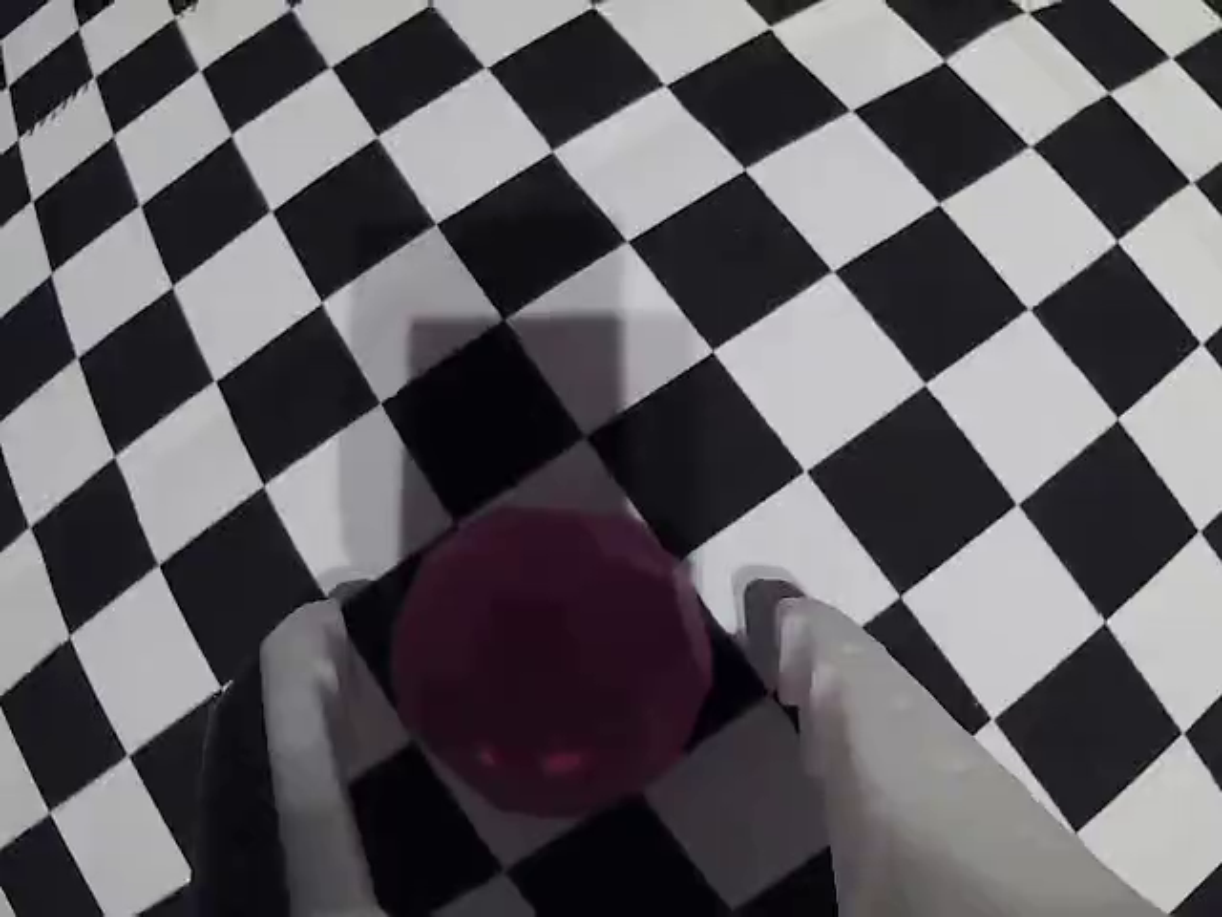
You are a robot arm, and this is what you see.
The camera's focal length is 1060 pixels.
From the lens, the pink ball is about 9.9 cm away.
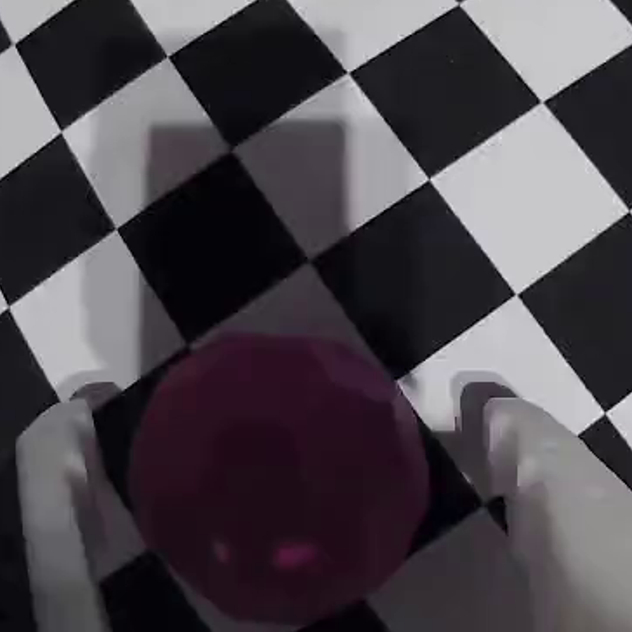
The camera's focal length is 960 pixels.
From the lens, the pink ball is about 9.4 cm away.
